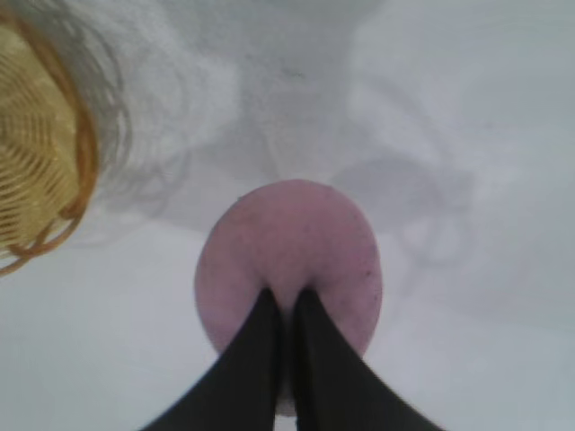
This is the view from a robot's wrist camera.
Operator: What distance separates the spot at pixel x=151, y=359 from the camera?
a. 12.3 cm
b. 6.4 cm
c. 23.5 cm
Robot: c
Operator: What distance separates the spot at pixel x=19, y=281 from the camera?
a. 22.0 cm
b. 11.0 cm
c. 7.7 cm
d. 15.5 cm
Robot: a
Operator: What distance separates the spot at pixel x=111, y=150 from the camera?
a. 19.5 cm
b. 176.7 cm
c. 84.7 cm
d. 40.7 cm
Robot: a
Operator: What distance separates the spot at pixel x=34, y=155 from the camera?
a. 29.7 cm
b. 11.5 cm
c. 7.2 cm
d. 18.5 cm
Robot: d
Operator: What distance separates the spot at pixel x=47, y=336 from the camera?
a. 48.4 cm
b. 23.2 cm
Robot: b
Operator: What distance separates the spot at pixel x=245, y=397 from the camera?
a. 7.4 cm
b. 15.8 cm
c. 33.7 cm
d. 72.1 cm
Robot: a
